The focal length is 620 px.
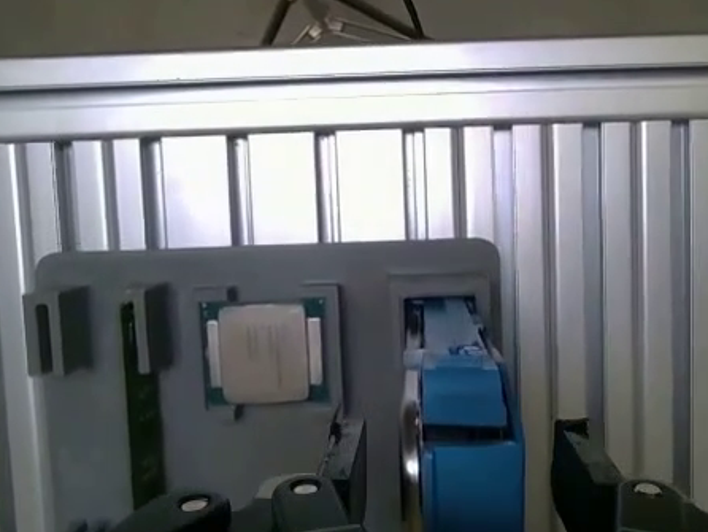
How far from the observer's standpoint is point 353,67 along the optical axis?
0.273 meters

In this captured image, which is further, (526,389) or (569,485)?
(526,389)

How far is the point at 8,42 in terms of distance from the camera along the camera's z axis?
3.662 feet

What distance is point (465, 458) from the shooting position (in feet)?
0.411

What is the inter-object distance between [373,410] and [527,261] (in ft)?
0.315

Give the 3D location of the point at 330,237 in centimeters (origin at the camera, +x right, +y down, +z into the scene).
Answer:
(-1.0, -1.3, 28.3)

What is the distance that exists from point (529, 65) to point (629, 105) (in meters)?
0.049

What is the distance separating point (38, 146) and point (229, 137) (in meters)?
0.086

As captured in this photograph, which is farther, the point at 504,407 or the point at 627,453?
the point at 627,453

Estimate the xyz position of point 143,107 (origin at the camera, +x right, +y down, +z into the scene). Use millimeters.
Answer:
(-94, -71, 286)

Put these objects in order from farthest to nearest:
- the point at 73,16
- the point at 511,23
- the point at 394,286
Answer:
the point at 73,16
the point at 511,23
the point at 394,286

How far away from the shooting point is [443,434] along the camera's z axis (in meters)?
0.132

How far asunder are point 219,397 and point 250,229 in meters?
0.075

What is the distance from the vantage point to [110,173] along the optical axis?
29.1 centimetres

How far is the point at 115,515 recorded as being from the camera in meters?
0.294

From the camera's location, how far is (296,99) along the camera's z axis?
27.9cm

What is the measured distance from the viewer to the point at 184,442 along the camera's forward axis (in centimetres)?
28.9

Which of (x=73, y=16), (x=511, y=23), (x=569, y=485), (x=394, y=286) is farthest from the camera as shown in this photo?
(x=73, y=16)

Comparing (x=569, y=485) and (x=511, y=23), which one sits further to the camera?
(x=511, y=23)

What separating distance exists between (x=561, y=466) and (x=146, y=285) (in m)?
0.197

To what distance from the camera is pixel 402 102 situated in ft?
0.900

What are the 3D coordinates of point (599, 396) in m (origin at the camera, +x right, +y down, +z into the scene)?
(0.113, 0.060, 0.278)

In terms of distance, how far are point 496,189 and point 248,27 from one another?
35.51 inches
